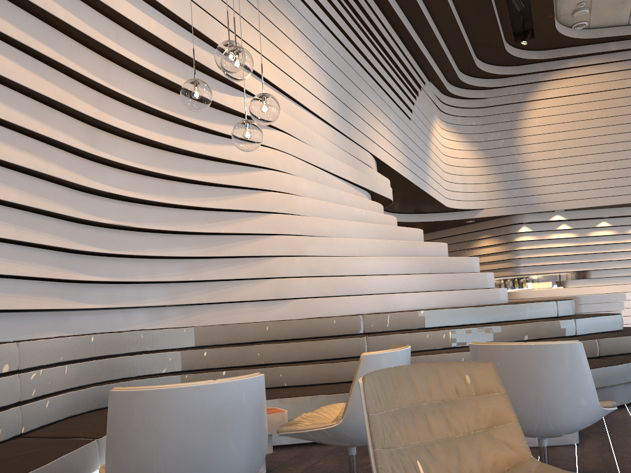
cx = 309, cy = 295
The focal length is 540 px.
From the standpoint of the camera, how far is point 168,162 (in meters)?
3.81

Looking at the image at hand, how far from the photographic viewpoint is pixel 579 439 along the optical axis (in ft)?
11.9

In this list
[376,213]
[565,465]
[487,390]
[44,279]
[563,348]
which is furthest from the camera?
[376,213]

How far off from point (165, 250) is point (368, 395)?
276 centimetres

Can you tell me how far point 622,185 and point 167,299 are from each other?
1032cm

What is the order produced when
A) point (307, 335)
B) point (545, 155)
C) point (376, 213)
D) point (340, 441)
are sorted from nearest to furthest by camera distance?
1. point (340, 441)
2. point (307, 335)
3. point (376, 213)
4. point (545, 155)

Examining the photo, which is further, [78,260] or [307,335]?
[307,335]

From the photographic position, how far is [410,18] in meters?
8.48

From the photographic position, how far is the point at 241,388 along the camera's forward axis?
1907 mm

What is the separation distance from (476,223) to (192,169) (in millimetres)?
9684

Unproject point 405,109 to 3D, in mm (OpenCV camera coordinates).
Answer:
(1501, -2910, 8500)

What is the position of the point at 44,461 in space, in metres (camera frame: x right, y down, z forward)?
(-1.20, 0.75, 2.46)

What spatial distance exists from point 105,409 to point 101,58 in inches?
90.1

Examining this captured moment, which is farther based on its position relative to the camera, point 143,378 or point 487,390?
point 143,378

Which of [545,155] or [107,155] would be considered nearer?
[107,155]

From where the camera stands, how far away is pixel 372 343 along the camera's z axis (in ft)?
14.9

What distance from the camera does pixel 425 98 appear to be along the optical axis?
10.0 meters

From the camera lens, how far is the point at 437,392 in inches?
74.7

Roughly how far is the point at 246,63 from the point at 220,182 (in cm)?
151

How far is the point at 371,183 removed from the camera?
649 cm

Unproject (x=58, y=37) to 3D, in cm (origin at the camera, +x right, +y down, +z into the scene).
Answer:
(-130, -134, 283)

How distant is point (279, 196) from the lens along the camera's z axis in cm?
455

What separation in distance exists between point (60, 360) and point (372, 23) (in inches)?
248
